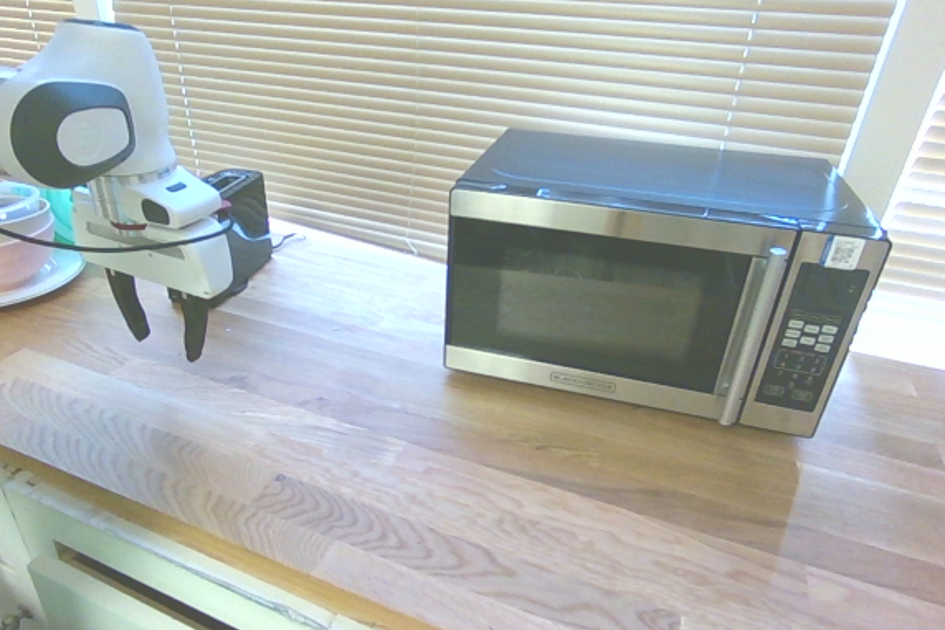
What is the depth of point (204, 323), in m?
0.718
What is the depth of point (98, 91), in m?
0.538
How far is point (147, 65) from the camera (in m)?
0.590
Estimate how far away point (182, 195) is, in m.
0.628
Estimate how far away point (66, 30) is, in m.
0.548
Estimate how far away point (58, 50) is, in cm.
53.7
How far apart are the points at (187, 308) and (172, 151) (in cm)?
16.0
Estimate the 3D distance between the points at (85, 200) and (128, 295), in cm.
11.0
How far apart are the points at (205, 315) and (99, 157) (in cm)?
21.2
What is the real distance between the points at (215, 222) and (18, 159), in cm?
18.0
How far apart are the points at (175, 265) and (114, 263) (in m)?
0.093
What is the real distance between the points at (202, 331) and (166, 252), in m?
0.102
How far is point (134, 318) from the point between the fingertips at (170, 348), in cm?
5.2
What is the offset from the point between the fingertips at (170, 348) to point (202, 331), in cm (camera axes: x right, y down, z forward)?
4.9, -1.9, -3.8
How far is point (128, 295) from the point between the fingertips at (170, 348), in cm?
7.6
